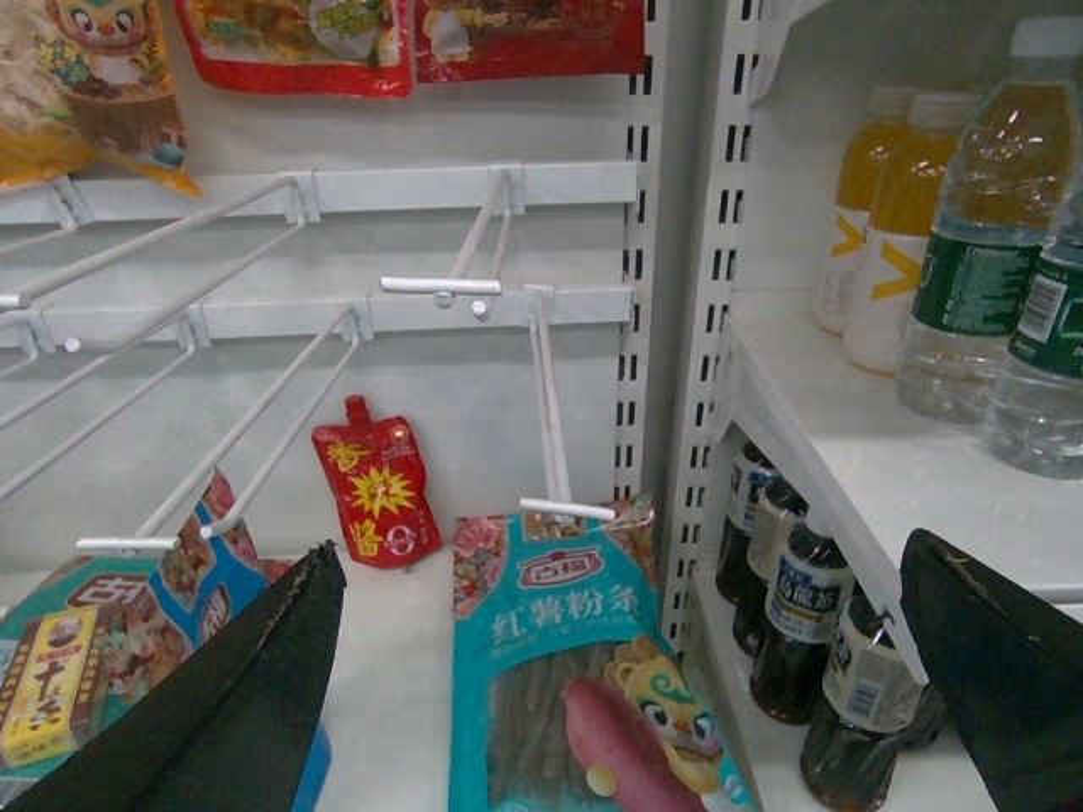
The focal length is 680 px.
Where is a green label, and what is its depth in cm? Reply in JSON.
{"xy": [972, 288], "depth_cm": 38.6}
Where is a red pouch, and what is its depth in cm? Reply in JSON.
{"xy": [369, 460], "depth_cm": 63.3}
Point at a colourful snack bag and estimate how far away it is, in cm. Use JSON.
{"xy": [254, 46], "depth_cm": 43.5}
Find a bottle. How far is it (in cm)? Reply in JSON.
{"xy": [1009, 170], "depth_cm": 35.8}
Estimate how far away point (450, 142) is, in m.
0.502
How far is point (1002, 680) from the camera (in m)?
0.081
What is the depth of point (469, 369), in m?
0.608
